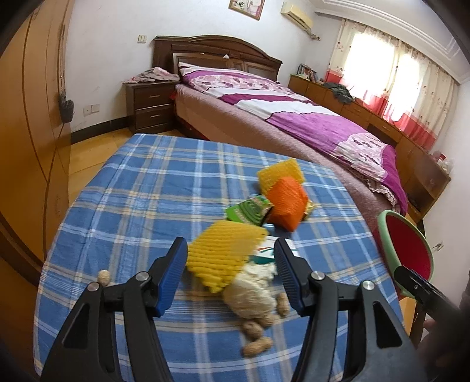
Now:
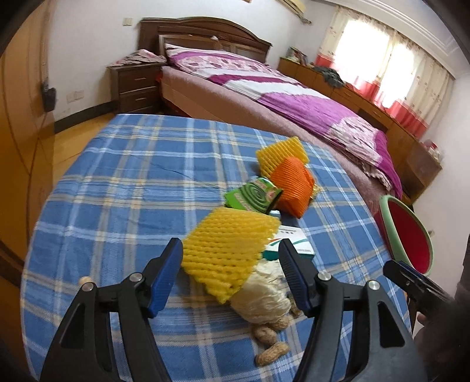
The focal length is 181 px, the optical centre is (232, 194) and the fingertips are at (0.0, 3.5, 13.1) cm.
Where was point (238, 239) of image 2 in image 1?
[232, 245]
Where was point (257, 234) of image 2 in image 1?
[248, 242]
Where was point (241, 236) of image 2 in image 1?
[234, 242]
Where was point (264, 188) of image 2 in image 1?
[261, 204]
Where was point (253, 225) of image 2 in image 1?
[246, 234]
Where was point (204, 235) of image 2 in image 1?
[204, 241]
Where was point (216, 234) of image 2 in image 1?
[214, 240]
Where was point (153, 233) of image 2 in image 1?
[164, 239]
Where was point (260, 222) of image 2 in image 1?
[251, 232]
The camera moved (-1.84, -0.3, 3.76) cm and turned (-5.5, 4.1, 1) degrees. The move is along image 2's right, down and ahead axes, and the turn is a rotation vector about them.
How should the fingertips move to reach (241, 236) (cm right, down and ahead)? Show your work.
Match in image 1: (234, 242)
Lens distortion: small
Without the rotation = (234, 242) rotated by (5.5, -4.1, -1) degrees = (222, 224)
Parallax in x = 222 − 241 = -19 px
Pixels from centre = 222 − 232 = -10 px
Depth = (focal length × move right − pixels from centre × move ahead) ÷ parallax = (181 × (-1.84) − (-10) × 3.76) ÷ (-19) = (-333.04 − (-37.6)) ÷ (-19) = -295.44 ÷ (-19) = 15.5 cm
Right of the camera = (x − centre x) × depth ÷ focal length = (241 − 232) × 15.5 ÷ 181 = 0.8 cm
Down from the camera = (y − centre y) × depth ÷ focal length = (236 − 194) × 15.5 ÷ 181 = 3.6 cm
Offset = (right, down, depth) − fingertips = (0.8, 3.6, 15.5) − (0.0, 3.5, 13.1) = (0.8, 0.1, 2.4) cm
Between the fingers? no
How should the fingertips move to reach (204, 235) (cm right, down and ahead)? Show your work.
Match in image 1: (204, 241)
Lens distortion: small
Without the rotation = (204, 241) rotated by (5.5, -4.1, -1) degrees = (192, 224)
Parallax in x = 192 − 204 = -12 px
Pixels from centre = 192 − 232 = -40 px
Depth = (focal length × move right − pixels from centre × move ahead) ÷ parallax = (181 × (-1.84) − (-40) × 3.76) ÷ (-12) = (-333.04 − (-150.4)) ÷ (-12) = -182.64 ÷ (-12) = 15.2 cm
Right of the camera ≈ -2.5 cm
Down from the camera ≈ 3.6 cm
Offset = (right, down, depth) − fingertips = (-2.5, 3.6, 15.2) − (0.0, 3.5, 13.1) = (-2.5, 0.1, 2.1) cm
Between the fingers? no
